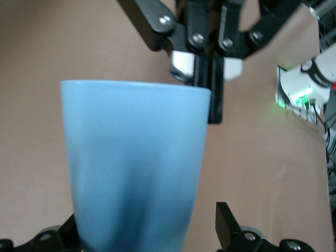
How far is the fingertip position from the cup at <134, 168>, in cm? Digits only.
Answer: 8.5
